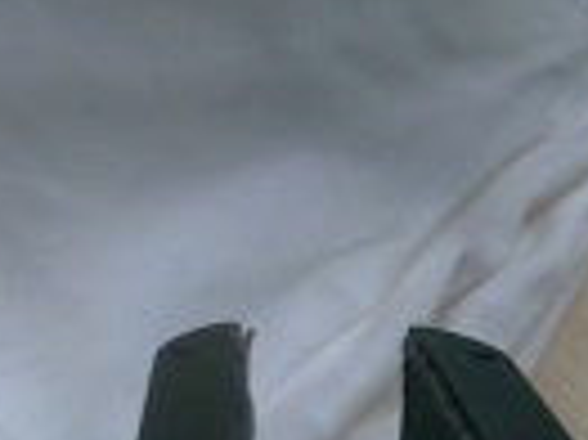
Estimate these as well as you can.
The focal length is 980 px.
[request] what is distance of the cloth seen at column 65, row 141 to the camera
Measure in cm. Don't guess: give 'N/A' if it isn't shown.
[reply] 19.2
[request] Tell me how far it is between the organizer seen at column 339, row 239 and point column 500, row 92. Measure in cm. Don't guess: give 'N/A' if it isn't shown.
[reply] N/A
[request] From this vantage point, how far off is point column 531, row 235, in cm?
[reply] 18.3
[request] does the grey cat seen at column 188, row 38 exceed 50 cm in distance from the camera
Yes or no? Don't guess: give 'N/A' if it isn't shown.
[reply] N/A
